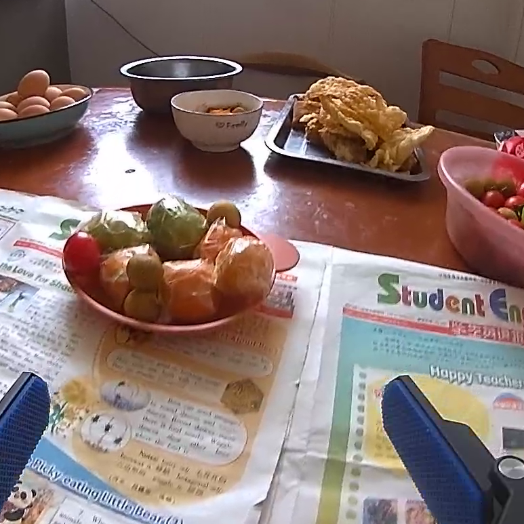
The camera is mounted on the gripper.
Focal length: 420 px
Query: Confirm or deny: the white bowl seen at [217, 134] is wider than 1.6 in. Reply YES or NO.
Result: YES.
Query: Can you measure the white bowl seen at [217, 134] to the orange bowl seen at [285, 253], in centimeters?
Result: About 23 cm.
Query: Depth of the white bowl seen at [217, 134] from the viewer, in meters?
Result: About 0.47 m.
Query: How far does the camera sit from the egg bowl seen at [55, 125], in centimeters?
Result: About 51 cm.
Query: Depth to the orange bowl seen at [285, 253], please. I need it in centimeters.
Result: About 30 cm.
